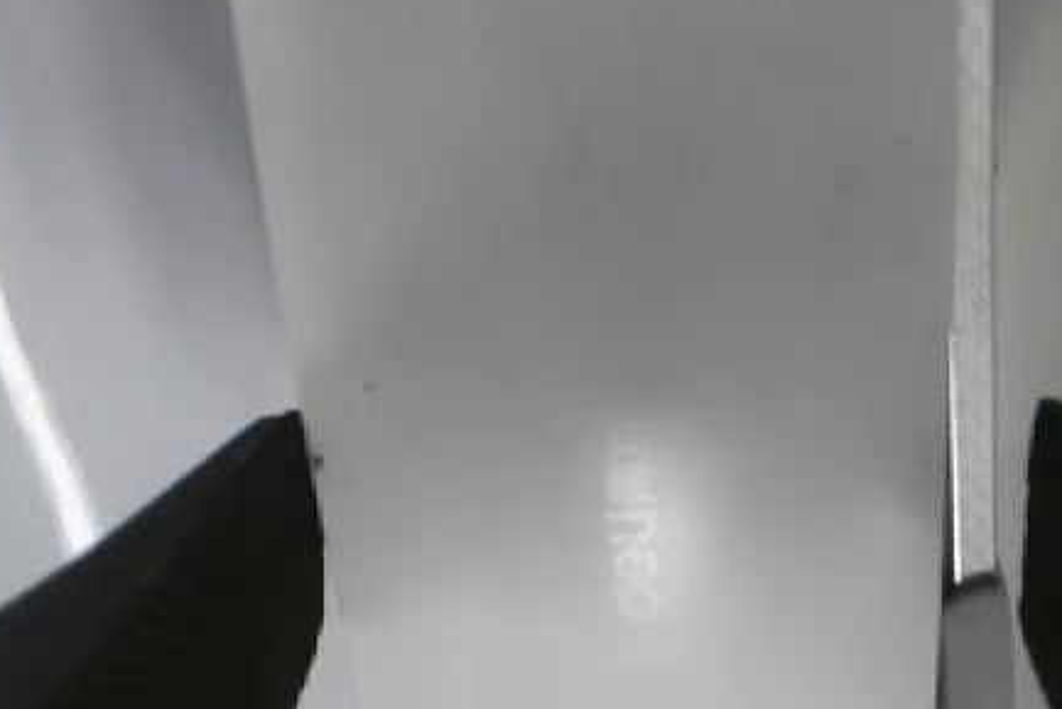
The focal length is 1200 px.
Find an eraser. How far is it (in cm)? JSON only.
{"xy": [607, 158], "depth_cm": 10.5}
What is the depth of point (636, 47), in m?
0.102
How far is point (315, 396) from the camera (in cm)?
11.2
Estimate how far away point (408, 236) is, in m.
0.106
